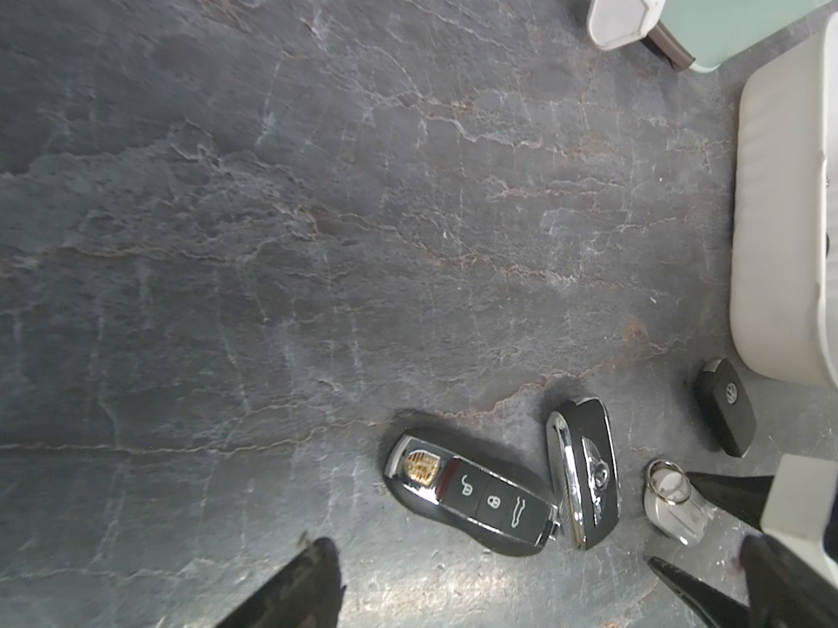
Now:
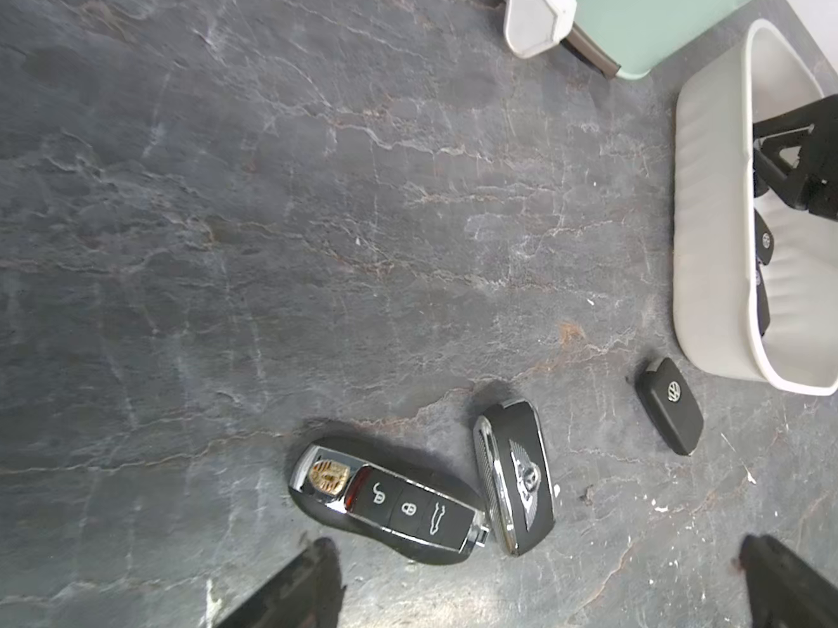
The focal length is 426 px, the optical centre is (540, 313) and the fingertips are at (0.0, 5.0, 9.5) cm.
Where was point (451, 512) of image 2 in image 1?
[530, 506]
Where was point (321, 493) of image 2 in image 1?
[414, 482]
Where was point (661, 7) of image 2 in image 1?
[748, 2]
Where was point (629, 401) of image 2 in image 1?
[685, 401]
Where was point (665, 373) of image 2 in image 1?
[724, 374]
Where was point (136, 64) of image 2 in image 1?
[250, 53]
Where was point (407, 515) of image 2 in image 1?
[492, 508]
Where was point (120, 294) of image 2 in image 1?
[236, 282]
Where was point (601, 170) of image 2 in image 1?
[667, 165]
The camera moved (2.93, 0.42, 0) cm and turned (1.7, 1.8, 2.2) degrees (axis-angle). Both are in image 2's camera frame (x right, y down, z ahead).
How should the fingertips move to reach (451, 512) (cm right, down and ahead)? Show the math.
Match in image 1: (530, 506)
Lens distortion: small
Without the rotation = (530, 506) rotated by (-1.7, -1.8, -2.2) degrees = (524, 522)
Parallax in x = 524 - 451 = 73 px
Pixels from centre = 524 - 540 = -16 px
Depth = (focal length × move right - pixels from centre × move ahead) / parallax = (426 × 2.93 - (-16) × 0) / 73 = (1248.18 - 0) / 73 = 1248.18 / 73 = 17.1 cm
Right of the camera ≈ -3.6 cm
Down from the camera ≈ 7.5 cm
From the fingertips = (right, down, depth) - fingertips = (-3.6, 7.5, 17.1) - (0.0, 5.0, 9.5) = (-3.6, 2.5, 7.6) cm
Between the fingers? no
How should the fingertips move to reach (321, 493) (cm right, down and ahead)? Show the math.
Match in image 1: (414, 482)
Lens distortion: small
Without the rotation = (414, 482) rotated by (-1.7, -1.8, -2.2) degrees = (405, 504)
Parallax in x = 405 - 321 = 84 px
Pixels from centre = 405 - 540 = -135 px
Depth = (focal length × move right - pixels from centre × move ahead) / parallax = (426 × 2.93 - (-135) × 0) / 84 = (1248.18 - 0) / 84 = 1248.18 / 84 = 14.9 cm
Right of the camera ≈ -7.7 cm
Down from the camera ≈ 5.9 cm
From the fingertips = (right, down, depth) - fingertips = (-7.7, 5.9, 14.9) - (0.0, 5.0, 9.5) = (-7.7, 0.9, 5.4) cm
Between the fingers? no
